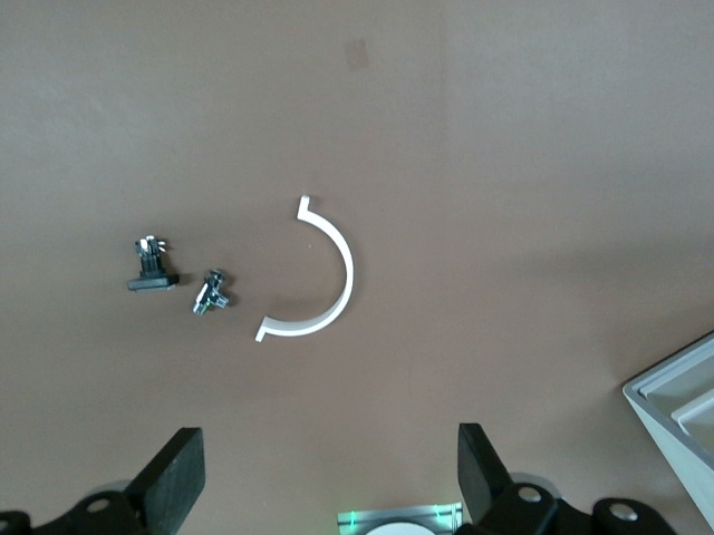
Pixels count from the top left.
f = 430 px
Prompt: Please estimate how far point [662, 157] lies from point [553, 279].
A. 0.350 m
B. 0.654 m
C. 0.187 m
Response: C. 0.187 m

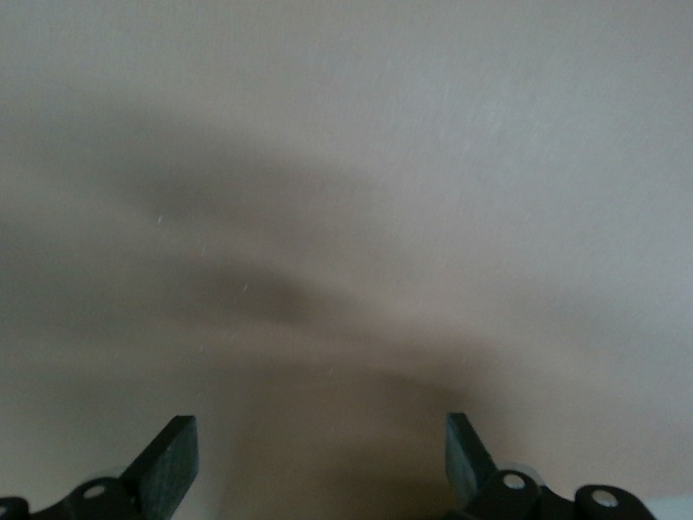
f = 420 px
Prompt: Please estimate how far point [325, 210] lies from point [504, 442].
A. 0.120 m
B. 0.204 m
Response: B. 0.204 m

